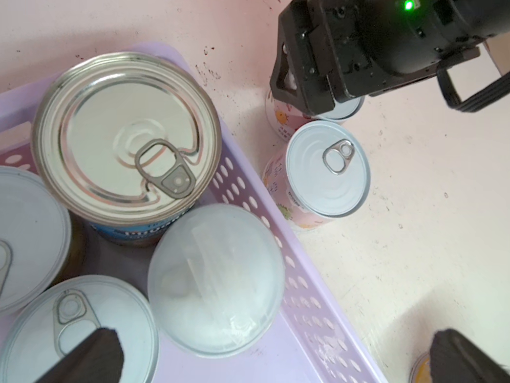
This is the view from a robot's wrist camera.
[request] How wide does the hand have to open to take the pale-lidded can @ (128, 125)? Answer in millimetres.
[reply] 86 mm.
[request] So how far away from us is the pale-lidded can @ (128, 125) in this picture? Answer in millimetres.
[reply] 164 mm.
